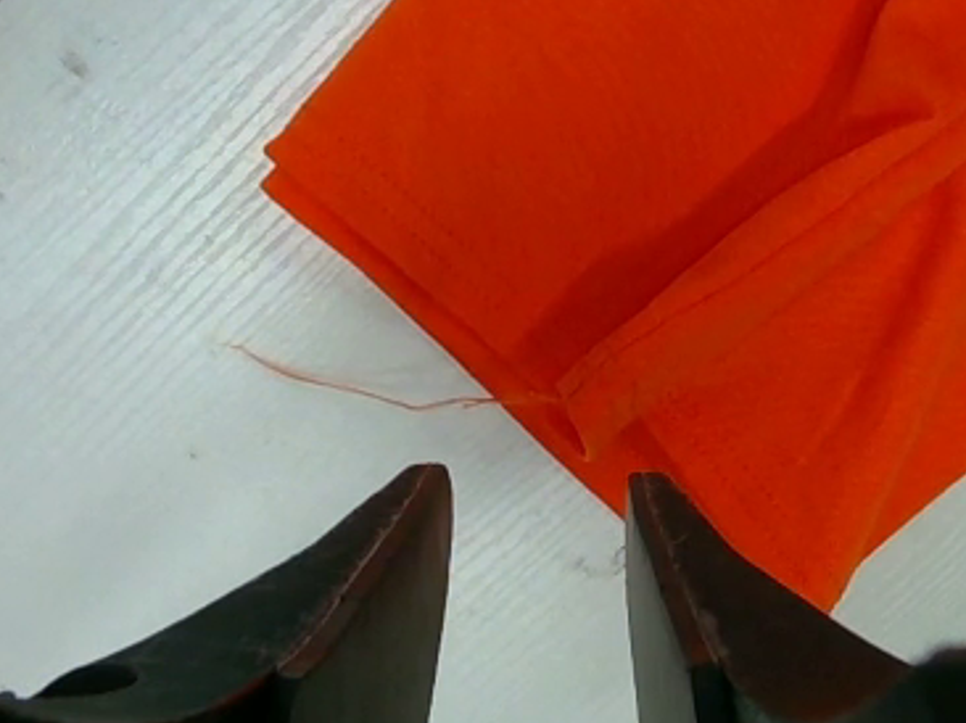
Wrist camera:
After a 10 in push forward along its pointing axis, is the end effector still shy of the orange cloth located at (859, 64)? No
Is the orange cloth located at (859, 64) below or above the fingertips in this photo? Above
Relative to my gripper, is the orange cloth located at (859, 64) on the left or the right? Right
